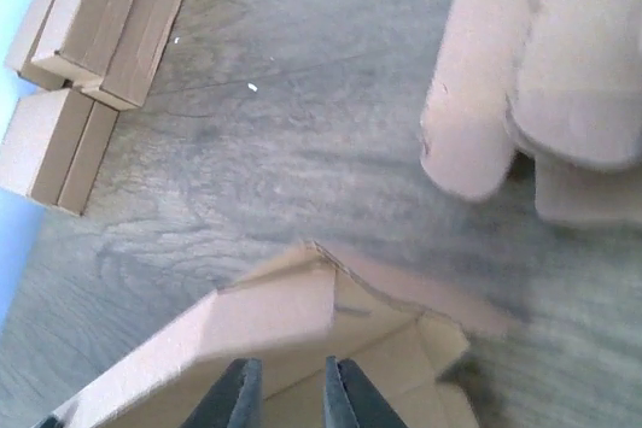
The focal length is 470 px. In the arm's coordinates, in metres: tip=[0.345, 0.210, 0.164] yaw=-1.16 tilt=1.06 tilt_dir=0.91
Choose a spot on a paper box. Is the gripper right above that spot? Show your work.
Paper box: at (317, 302)
Spot straight below the gripper: (526, 412)
Gap right in the picture ~ -0.015 m
Gap up in the picture ~ 0.025 m
Picture right, in the arm's axes = (cos(yaw), sin(yaw)) = (cos(-1.16), sin(-1.16)) = (0.399, -0.917)
Picture up, in the arm's axes = (-sin(yaw), cos(yaw)) = (0.917, 0.399)
Move = gap right * picture right + gap up * picture up = -0.015 * (0.399, -0.917) + 0.025 * (0.917, 0.399) = (0.017, 0.024) m
Target = tip + move = (0.345, 0.210) + (0.017, 0.024) = (0.362, 0.234) m
Distance to move = sqrt(0.017**2 + 0.024**2) = 0.029 m
Lined up (within 0.02 m)? 0.029 >= 0.02, so no
